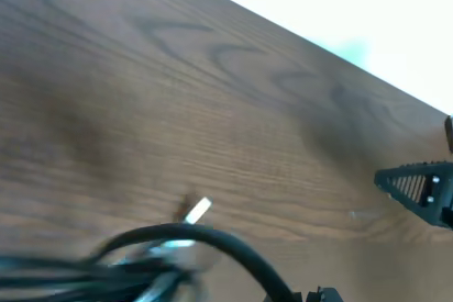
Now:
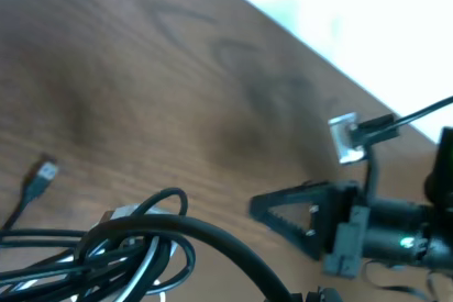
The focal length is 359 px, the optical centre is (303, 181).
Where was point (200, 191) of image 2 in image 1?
[217, 194]
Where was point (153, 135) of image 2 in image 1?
[165, 147]
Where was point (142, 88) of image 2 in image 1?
[148, 103]
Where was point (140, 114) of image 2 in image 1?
[149, 129]
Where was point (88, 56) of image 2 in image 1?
[93, 81]
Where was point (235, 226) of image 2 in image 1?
[257, 224]
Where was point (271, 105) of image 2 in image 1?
[275, 103]
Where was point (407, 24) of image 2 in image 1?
[399, 0]
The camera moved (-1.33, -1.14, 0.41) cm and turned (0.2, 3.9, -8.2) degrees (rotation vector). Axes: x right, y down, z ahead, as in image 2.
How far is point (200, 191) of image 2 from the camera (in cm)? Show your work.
Match in image 1: (217, 194)
Lens distortion: small
With the camera's turn undone = (217, 194) rotated by (-0.2, -3.9, 8.2) degrees = (190, 181)
Shift in x = 190 - 200 = -10 px
Pixels from centre = 190 - 303 = -113 px
Depth = (focal length · move right - pixels from centre · move ahead) / shift = (359 · (-1.33) - (-113) · 0.41) / (-10) = (-477.47 - (-46.33)) / (-10) = -431.14 / (-10) = 43.1 cm
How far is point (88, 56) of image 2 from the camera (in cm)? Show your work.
Match in image 1: (93, 81)
Lens distortion: small
With the camera's turn undone = (93, 81) rotated by (-0.2, -3.9, 8.2) degrees = (77, 46)
Shift in x = 77 - 88 = -11 px
Pixels from centre = 77 - 303 = -226 px
Depth = (focal length · move right - pixels from centre · move ahead) / shift = (359 · (-1.33) - (-226) · 0.41) / (-11) = (-477.47 - (-92.66)) / (-11) = -384.81 / (-11) = 35.0 cm
